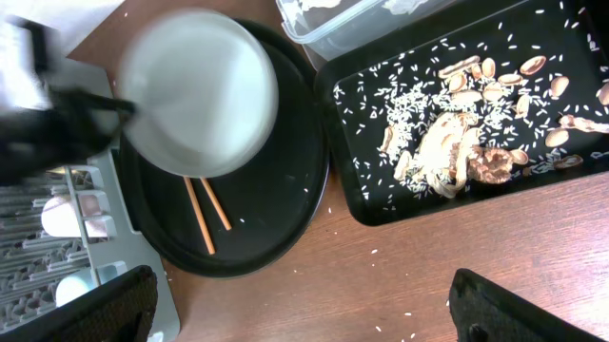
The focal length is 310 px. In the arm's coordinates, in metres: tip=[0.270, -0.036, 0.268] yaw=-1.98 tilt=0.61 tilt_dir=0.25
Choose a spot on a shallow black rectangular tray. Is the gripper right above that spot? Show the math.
Shallow black rectangular tray: at (466, 24)
Going straight down, the gripper lands at: (398, 210)
Error right in the picture ≈ 0.072 m
Error up in the picture ≈ 0.197 m
Picture right, in the arm's axes = (cos(yaw), sin(yaw)) = (cos(-1.98), sin(-1.98)) = (-0.398, -0.917)
Picture up, in the arm's axes = (-sin(yaw), cos(yaw)) = (0.917, -0.398)
Move = error right × picture right + error up × picture up = 0.072 × (-0.398, -0.917) + 0.197 × (0.917, -0.398) = (0.152, -0.144) m
Goal = tip + move = (0.270, -0.036) + (0.152, -0.144) = (0.422, -0.180) m
Distance to move = √(0.152² + (-0.144)²) = 0.209 m
Lined up (within 0.02 m)? 0.209 ≥ 0.02, so no
